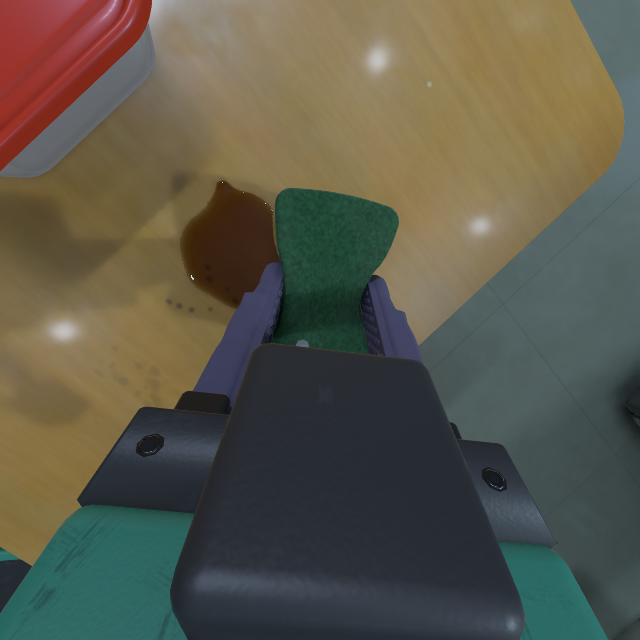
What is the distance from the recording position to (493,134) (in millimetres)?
224

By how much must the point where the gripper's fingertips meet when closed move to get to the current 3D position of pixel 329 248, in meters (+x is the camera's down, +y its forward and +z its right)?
(-0.014, -0.021, 0.002)

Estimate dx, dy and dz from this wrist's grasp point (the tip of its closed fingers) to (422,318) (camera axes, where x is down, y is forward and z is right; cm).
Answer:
(2.0, 7.5, 8.2)

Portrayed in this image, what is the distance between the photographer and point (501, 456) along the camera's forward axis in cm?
6.3

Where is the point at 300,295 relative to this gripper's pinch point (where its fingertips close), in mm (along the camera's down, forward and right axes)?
(9, -21, -12)

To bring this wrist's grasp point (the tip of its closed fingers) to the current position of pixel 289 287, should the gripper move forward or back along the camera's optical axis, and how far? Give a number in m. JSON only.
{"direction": "back", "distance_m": 0.023}

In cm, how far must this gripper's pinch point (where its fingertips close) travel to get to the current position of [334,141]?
11.6

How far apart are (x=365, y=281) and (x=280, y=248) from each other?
46 millimetres

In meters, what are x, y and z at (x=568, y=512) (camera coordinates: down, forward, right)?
(0.566, 0.858, 0.730)

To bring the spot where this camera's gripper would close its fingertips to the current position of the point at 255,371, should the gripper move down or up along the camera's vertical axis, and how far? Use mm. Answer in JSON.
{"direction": "down", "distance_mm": 29}

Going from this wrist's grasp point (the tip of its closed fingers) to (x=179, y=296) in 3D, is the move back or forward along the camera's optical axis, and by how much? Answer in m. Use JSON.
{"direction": "forward", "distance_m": 0.047}

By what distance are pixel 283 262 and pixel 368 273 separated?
1.73 inches

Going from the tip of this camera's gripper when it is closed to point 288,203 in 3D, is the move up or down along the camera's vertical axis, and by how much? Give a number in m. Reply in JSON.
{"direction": "up", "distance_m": 0.034}

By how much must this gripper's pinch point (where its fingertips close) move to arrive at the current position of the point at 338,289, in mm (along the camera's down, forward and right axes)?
(6, -15, 7)

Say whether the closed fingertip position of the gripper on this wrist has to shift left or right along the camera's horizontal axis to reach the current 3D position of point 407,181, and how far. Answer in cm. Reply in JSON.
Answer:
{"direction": "right", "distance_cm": 6.4}

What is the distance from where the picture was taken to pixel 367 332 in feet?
0.453

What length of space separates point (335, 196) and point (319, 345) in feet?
0.248

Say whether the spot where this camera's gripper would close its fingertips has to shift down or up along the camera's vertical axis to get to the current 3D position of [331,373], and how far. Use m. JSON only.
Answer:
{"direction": "down", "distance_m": 0.030}

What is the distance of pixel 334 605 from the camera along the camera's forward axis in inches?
0.94

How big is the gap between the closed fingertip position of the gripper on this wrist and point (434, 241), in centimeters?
11.7
